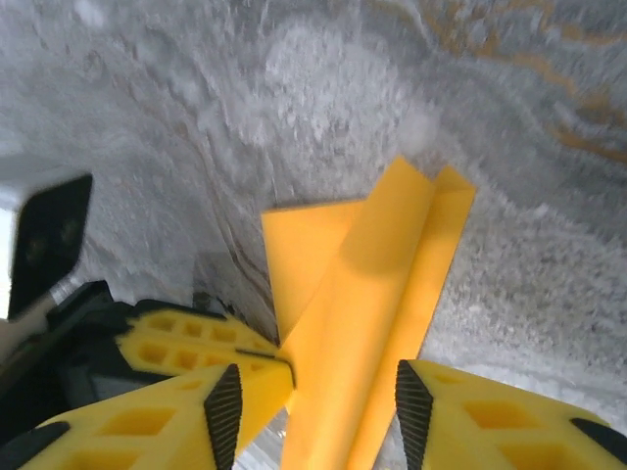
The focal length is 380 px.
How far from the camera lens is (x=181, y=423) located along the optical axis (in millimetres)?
64

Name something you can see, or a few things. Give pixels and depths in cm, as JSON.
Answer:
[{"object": "paper", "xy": [362, 295], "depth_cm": 11.4}]

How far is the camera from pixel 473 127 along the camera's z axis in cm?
10.3

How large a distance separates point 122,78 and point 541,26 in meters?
0.191

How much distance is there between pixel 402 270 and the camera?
4.37 inches

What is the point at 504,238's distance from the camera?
10.3 centimetres

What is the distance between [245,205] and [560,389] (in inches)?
4.89

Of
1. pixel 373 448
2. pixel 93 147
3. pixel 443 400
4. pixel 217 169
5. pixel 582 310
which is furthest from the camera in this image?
pixel 93 147

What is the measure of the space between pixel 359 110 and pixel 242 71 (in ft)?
0.182

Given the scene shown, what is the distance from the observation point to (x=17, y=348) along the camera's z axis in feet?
0.450

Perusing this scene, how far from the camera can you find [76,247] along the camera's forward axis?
0.452 feet

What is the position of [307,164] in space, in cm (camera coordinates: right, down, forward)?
(-0.3, -2.5, 13.8)

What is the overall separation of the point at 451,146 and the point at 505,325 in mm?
53

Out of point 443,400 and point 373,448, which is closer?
point 443,400

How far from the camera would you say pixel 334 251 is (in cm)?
13.4

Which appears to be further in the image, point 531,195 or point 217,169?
point 217,169

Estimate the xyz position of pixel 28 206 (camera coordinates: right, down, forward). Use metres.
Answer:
(-0.079, -0.008, 0.104)

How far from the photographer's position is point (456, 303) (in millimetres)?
115
